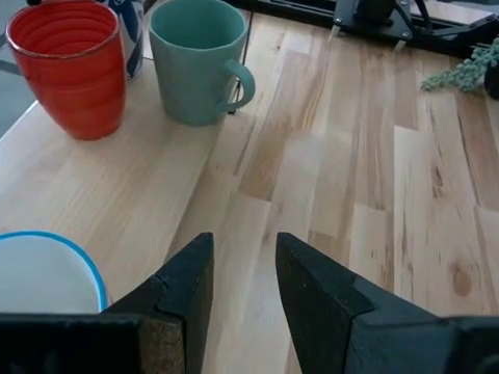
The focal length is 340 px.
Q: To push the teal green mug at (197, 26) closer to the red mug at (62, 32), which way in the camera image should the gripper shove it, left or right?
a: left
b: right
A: a
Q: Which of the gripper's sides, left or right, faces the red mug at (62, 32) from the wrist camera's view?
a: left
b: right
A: a
